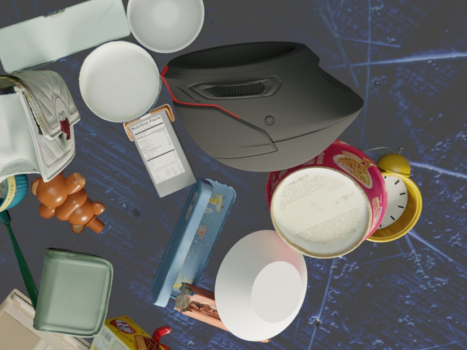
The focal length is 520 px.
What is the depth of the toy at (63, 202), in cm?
80.7
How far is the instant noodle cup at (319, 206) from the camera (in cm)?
75.5
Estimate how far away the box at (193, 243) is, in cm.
80.4
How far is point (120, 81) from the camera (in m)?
0.733
